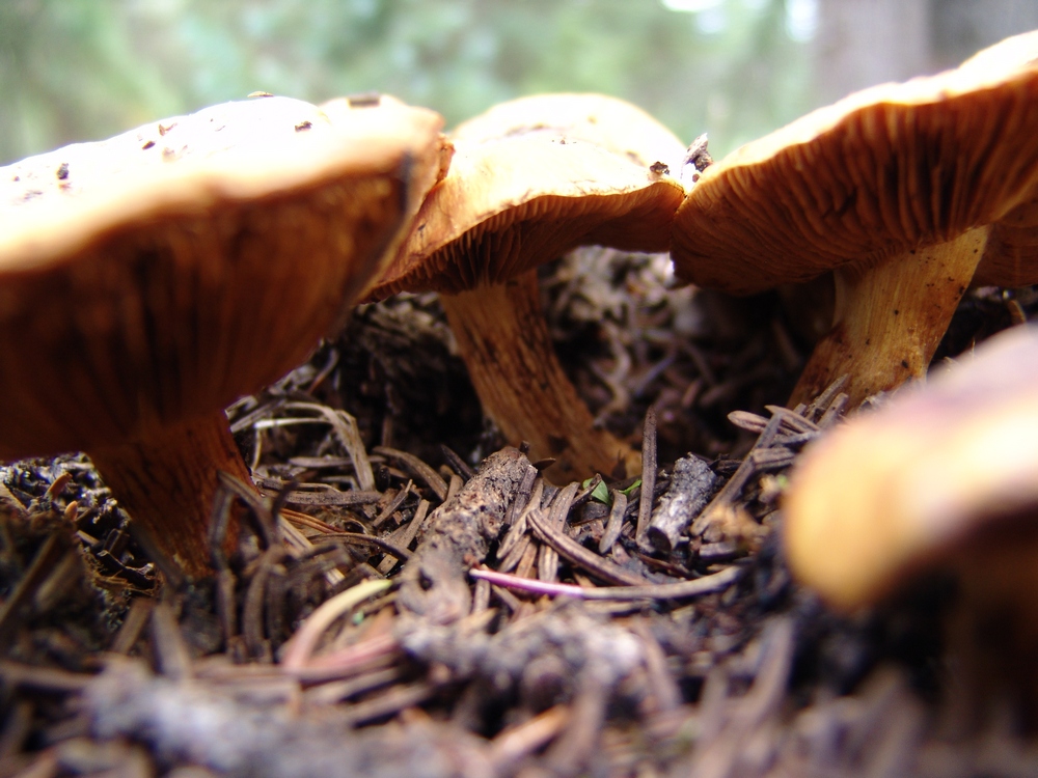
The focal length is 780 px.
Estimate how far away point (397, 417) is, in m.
0.131
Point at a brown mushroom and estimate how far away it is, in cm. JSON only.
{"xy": [518, 235], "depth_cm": 11.0}
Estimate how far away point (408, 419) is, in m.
0.133
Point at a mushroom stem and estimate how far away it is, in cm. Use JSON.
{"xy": [530, 381], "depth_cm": 12.9}
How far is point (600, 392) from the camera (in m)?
0.143
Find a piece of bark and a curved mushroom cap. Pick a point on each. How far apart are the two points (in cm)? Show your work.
Piece of bark: pixel (459, 538), depth ≈ 8.6 cm
Curved mushroom cap: pixel (529, 213), depth ≈ 10.1 cm
Difference in the image plane ≈ 4.0 cm
Depth difference = 10.1 - 8.6 = 1.5 cm
Total distance = √(difference in the image plane² + depth difference²) = √(4.0² + 1.5²) = 4.3 cm
